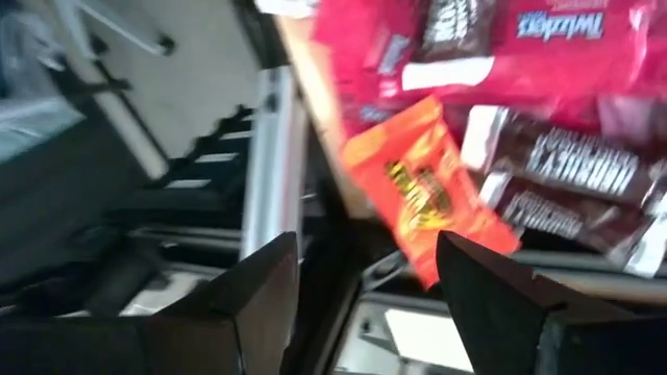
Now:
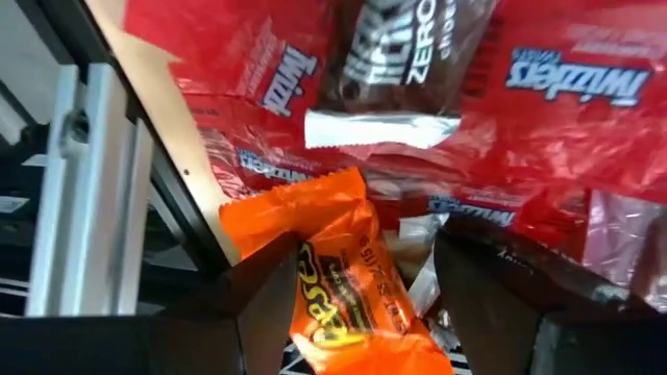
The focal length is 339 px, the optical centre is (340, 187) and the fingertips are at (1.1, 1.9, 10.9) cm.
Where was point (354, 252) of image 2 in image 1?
[436, 160]
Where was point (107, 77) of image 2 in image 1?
[287, 73]
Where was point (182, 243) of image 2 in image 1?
[318, 196]
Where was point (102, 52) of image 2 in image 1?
[286, 58]
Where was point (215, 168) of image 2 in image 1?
[346, 123]
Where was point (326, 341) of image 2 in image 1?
[420, 222]
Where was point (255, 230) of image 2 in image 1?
[366, 157]
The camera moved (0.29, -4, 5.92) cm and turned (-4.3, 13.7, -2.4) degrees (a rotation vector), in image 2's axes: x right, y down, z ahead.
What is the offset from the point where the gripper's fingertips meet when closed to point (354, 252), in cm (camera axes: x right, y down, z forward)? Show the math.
In image 1: (436, 160)
Lens distortion: small
Without the rotation = (436, 160) rotated by (4.3, -13.7, 2.4) degrees = (354, 138)
Parallax in y = 138 − 252 = -114 px
Pixels from centre = 138 − 187 = -49 px
Depth = (focal length × move down − pixels from centre × move ahead) ÷ parallax = (339 × (-4) − (-49) × 5.92) ÷ (-114) = (-1356 − (-290.08)) ÷ (-114) = -1065.92 ÷ (-114) = 9.4 cm
Right of the camera = (x − centre x) × depth ÷ focal length = (354 − 340) × 9.4 ÷ 339 = 0.4 cm
Down from the camera = (y − centre y) × depth ÷ focal length = (252 − 187) × 9.4 ÷ 339 = 1.8 cm
From the fingertips = (right, down, depth) − fingertips = (0.4, 1.8, 9.4) − (1.1, 1.9, 10.9) = (-0.7, -0.1, -1.5) cm
Between the fingers? yes
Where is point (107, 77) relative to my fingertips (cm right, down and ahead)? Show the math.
In image 1: (287, 73)
Lens distortion: small
Without the rotation = (287, 73) rotated by (4.3, -13.7, 2.4) degrees = (202, 30)
Parallax in x = 202 − 107 = 95 px
Pixels from centre = 202 − 340 = -138 px
Depth = (focal length × move right − pixels from centre × move ahead) ÷ parallax = (339 × 0.29 − (-138) × 5.92) ÷ 95 = (98.31 − (-816.96)) ÷ 95 = 915.27 ÷ 95 = 9.6 cm
Right of the camera = (x − centre x) × depth ÷ focal length = (107 − 340) × 9.6 ÷ 339 = -6.6 cm
Down from the camera = (y − centre y) × depth ÷ focal length = (77 − 187) × 9.6 ÷ 339 = -3.1 cm
From the fingertips = (right, down, depth) − fingertips = (-6.6, -3.1, 9.6) − (1.1, 1.9, 10.9) = (-7.7, -5.0, -1.3) cm
Between the fingers? no
